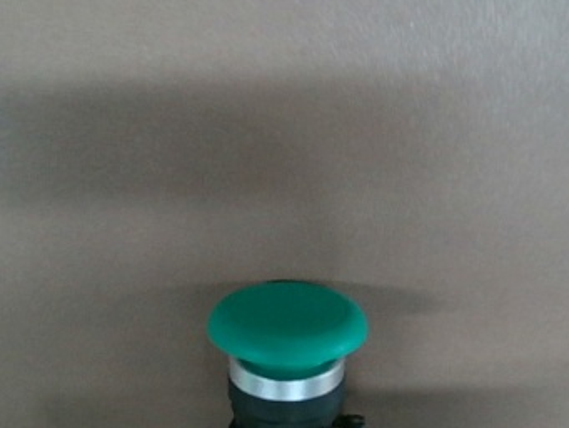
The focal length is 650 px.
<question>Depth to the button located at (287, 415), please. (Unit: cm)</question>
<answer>About 15.6 centimetres</answer>
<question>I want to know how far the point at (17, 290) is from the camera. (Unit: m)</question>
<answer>About 0.181 metres</answer>
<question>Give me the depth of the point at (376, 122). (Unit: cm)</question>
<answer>About 16.1 centimetres</answer>
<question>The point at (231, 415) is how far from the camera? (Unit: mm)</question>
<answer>About 184 millimetres</answer>
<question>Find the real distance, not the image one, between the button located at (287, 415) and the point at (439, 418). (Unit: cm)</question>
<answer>About 4.8 centimetres</answer>
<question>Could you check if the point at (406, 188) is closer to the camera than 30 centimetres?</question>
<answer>Yep</answer>
